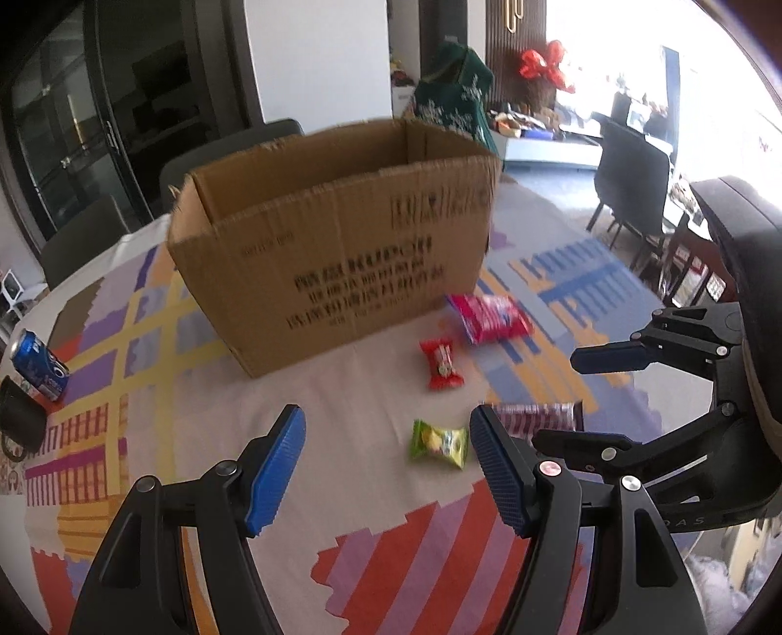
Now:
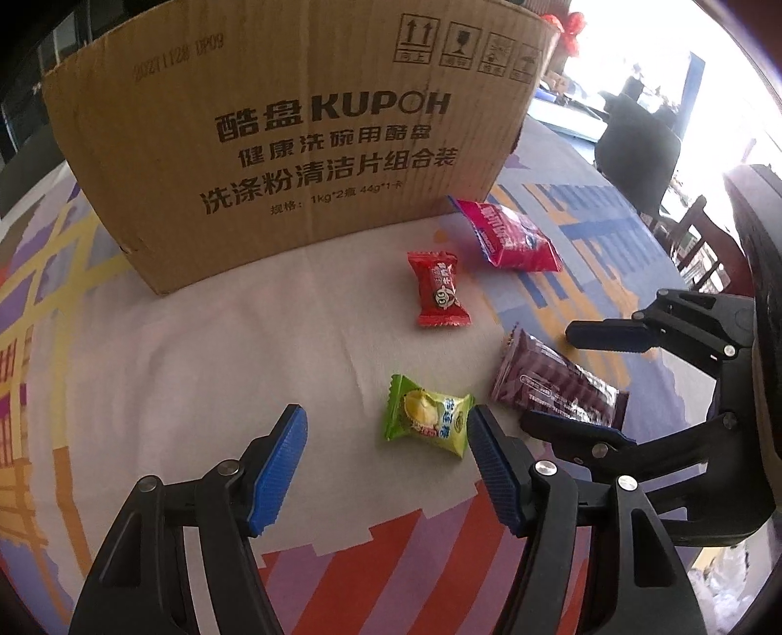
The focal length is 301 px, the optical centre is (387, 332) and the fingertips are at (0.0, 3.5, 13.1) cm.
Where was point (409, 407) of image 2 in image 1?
[424, 437]
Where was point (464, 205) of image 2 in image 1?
[456, 299]
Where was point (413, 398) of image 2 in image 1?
[427, 432]
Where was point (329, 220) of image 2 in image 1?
[366, 324]
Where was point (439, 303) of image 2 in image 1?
[441, 374]
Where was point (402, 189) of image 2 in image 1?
[411, 298]
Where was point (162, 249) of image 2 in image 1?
[260, 350]
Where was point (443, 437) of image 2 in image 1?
[446, 455]
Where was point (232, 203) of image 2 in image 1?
[306, 322]
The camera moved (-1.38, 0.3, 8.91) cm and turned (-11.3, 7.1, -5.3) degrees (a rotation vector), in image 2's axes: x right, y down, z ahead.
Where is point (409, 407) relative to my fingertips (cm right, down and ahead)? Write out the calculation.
Same point in image 1: (424, 437)
Lens distortion: too large to triangulate
Depth by eye: about 12.1 cm
Right of the camera = (x - centre x) * depth / focal length = (409 - 387) * 12.1 / 301 = 0.9 cm
Down from the camera = (y - centre y) * depth / focal length = (407 - 332) * 12.1 / 301 = 3.0 cm
From the fingertips = (right, down, depth) - fingertips = (0.9, 3.0, 12.1) - (0.0, 3.5, 13.1) = (0.9, -0.5, -1.0) cm
Between the fingers? yes
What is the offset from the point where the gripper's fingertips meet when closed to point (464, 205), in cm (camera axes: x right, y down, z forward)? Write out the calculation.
Same point in image 1: (456, 299)
Lens distortion: too large to triangulate
Depth by eye: about 17.2 cm
Right of the camera: about 4.8 cm
Down from the camera: about -7.9 cm
From the fingertips = (right, down, depth) - fingertips = (4.8, -7.9, 17.2) - (0.0, 3.5, 13.1) = (4.8, -11.4, 4.1) cm
Between the fingers? no
